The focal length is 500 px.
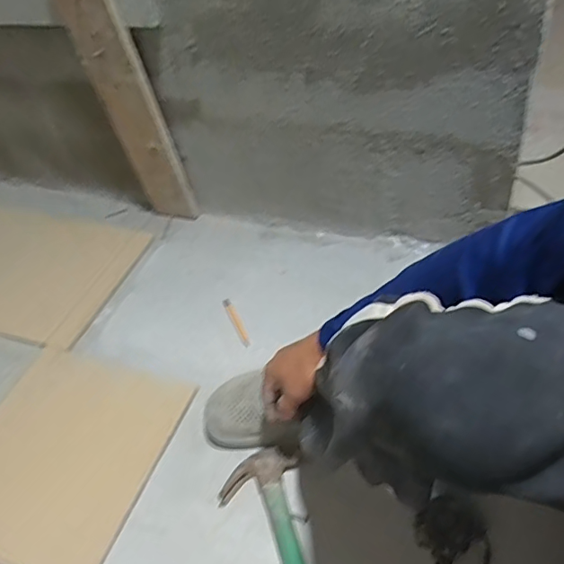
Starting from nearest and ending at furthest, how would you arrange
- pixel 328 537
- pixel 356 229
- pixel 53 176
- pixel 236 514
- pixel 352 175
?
pixel 328 537, pixel 236 514, pixel 352 175, pixel 356 229, pixel 53 176

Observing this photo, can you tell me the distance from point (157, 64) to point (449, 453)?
785mm

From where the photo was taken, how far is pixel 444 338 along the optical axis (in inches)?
10.30

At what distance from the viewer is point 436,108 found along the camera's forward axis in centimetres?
71.0

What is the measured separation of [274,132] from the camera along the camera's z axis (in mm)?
853

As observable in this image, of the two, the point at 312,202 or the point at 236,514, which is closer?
the point at 236,514

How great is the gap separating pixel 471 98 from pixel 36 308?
921 mm

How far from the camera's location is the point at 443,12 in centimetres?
61.7

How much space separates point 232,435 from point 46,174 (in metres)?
0.830

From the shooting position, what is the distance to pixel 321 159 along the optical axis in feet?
2.777

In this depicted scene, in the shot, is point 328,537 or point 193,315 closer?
point 328,537

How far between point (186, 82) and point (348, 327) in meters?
0.636

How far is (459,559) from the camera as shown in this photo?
54.8cm

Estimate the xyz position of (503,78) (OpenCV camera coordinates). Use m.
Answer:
(0.286, -0.261, 0.643)

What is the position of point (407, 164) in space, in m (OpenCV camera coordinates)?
(0.198, -0.182, 0.785)

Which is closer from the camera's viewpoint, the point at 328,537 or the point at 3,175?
the point at 328,537

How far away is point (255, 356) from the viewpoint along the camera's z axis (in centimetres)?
81.2

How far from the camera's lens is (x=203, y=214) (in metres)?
1.041

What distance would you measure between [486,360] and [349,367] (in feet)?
0.303

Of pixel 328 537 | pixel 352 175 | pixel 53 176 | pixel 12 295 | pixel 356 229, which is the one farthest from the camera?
pixel 53 176

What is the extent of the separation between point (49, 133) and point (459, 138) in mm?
825

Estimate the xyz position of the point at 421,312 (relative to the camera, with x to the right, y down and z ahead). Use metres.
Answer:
(0.085, 0.019, 0.298)

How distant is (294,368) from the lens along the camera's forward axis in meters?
0.547
